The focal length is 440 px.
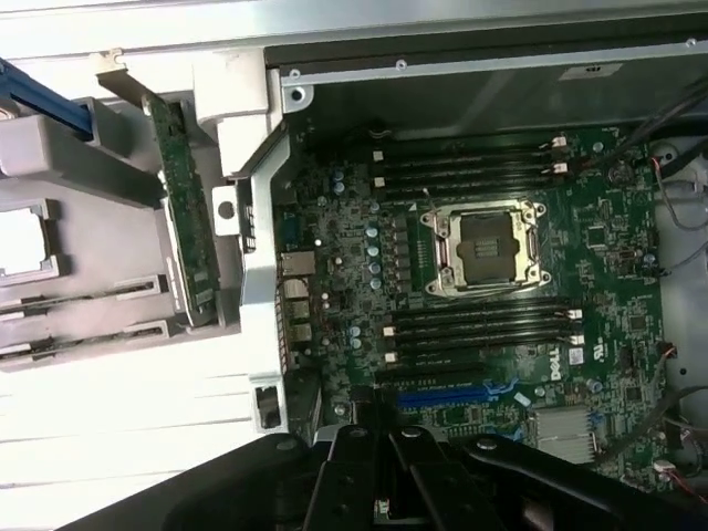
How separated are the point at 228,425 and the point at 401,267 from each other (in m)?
0.200

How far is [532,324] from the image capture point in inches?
13.86

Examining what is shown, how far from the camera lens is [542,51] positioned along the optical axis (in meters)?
0.204

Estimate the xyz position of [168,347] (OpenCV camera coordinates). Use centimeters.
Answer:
(-15.6, 6.5, 36.9)

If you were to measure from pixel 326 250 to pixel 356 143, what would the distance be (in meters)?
0.089

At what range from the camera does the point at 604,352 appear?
35.7 centimetres

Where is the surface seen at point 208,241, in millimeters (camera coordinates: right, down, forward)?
(-111, -23, 334)

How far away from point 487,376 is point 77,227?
1.186 feet

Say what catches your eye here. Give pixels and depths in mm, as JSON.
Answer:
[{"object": "board", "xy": [332, 253], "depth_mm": 353}]

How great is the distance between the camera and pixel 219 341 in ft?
1.209

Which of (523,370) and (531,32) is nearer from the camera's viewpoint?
(531,32)

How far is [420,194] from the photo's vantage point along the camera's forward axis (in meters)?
0.351

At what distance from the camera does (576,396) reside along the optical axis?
1.172ft

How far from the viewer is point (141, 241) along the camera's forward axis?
1.185ft

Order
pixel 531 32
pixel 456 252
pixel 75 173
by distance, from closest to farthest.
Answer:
pixel 531 32 < pixel 75 173 < pixel 456 252

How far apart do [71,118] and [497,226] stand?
0.326 m

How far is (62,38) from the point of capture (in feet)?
1.213

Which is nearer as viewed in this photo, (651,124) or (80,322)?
(651,124)
